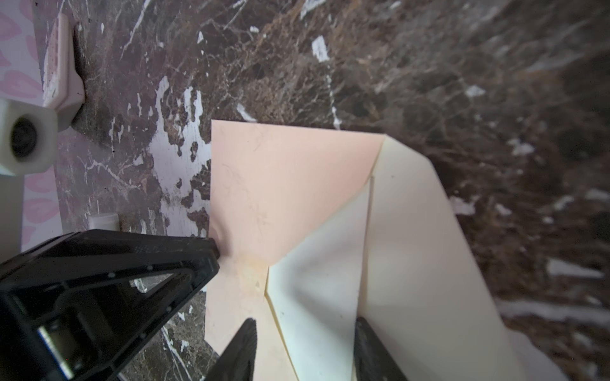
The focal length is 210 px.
[request] Would the hand remain short of the peach paper at 251,204 following a 4 inches forward move along its axis? Format: JSON
[reply] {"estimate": false}
[request] How far do I need to slide sideways to line up with the peach paper at 251,204 (inches)? Format: JSON Use signs: + is left.
[reply] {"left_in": 1.1}
